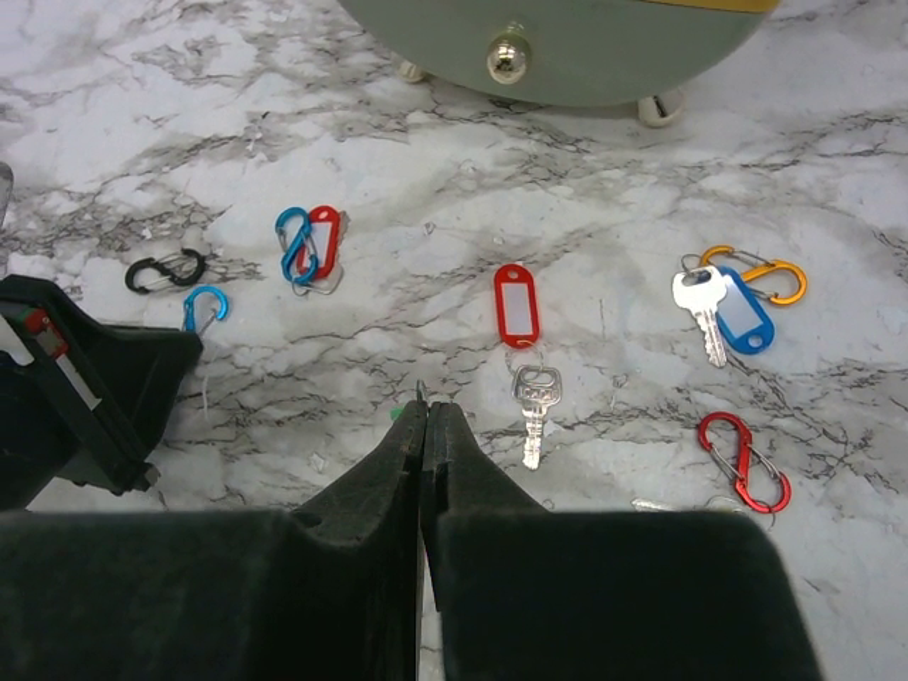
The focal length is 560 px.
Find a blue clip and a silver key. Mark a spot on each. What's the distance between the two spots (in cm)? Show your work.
Blue clip: at (748, 329), depth: about 27.6 cm
Silver key: at (536, 383), depth: about 28.8 cm
Offset across the image: about 10.7 cm
Depth offset = 28.8 - 27.6 = 1.2 cm
Total distance = sqrt(offset across the image^2 + depth offset^2) = sqrt(10.7^2 + 1.2^2) = 10.8 cm
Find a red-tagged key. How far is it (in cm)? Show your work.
Position in the image: (515, 291)
Edges: (497, 308), (535, 304)
Apparent size = sqrt((535 - 497)^2 + (308 - 304)^2) = 38 px
True size: about 2.1 cm
Depth = focal length * true size / apparent size = 560 * 2.1 / 38 = 30.9 cm
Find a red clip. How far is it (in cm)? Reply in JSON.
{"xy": [739, 474], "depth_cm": 25.5}
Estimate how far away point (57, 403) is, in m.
0.202
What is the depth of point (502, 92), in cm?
31.6
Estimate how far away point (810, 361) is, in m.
0.272
